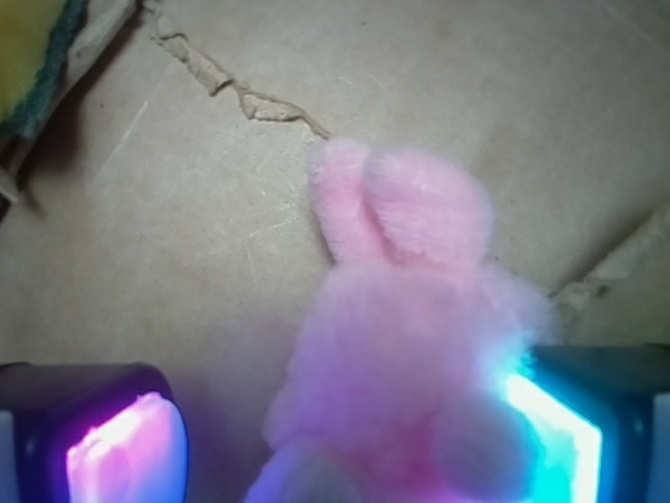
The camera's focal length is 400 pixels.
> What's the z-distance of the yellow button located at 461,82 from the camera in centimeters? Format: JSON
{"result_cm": null}
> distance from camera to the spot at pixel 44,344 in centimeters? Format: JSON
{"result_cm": 8.1}
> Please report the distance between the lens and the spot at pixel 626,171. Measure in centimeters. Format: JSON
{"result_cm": 8.2}
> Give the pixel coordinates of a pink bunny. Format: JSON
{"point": [398, 352]}
